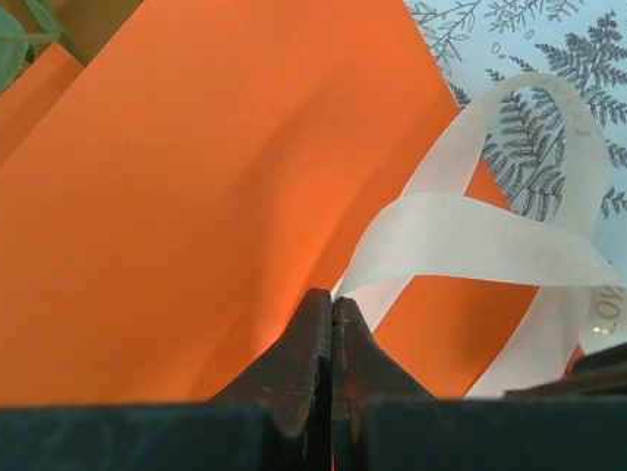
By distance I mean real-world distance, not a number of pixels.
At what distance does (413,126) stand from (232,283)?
3.70 inches

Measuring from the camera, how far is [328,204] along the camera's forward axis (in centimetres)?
20.1

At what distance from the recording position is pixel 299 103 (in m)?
0.202

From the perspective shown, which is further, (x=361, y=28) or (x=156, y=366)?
(x=361, y=28)

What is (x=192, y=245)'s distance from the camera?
0.183m

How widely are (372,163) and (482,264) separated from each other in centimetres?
6.4

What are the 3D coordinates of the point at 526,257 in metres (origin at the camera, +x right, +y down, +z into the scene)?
(0.067, 0.007, 0.180)

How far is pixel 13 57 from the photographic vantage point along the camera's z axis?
17.3cm

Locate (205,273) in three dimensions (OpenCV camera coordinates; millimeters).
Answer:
(-34, 12, 184)

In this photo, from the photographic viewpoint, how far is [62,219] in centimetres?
17.2

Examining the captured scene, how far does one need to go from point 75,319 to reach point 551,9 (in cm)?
22.7

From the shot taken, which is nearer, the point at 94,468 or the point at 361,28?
the point at 94,468

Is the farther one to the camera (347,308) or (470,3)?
(470,3)

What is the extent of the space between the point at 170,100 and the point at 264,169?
37 millimetres

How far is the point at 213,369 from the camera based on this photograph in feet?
0.597

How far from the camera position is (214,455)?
0.032m

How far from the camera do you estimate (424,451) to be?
32 mm

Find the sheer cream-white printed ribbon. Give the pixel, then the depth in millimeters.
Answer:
[494,239], 172 millimeters
